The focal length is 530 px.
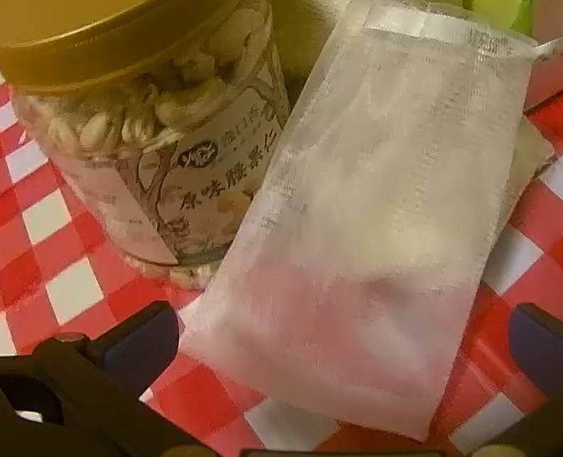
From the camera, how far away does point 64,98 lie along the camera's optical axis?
0.138 metres

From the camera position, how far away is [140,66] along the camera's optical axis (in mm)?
134

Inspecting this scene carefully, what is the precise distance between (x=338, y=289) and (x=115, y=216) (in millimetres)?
84

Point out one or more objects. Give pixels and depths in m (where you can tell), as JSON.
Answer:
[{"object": "gold-lidded nut jar", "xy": [130, 71], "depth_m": 0.134}, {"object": "white mesh bag", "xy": [387, 184]}]

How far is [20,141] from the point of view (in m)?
0.303

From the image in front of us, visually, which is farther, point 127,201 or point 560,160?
point 560,160

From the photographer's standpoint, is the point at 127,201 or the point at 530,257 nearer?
the point at 127,201

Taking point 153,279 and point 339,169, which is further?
point 153,279

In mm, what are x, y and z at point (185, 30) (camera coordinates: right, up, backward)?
(-27, 53, -136)

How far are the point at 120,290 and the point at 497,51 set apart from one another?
0.186m

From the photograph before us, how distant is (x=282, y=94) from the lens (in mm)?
193

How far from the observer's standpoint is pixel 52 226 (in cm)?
26.2

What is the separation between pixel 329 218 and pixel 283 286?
1.09 inches

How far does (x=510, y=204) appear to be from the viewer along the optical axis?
200 millimetres

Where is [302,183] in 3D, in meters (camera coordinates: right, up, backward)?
(0.007, 0.015, -0.176)

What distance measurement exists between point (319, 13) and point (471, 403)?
163mm

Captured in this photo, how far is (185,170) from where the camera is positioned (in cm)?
16.7

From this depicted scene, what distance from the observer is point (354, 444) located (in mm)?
180
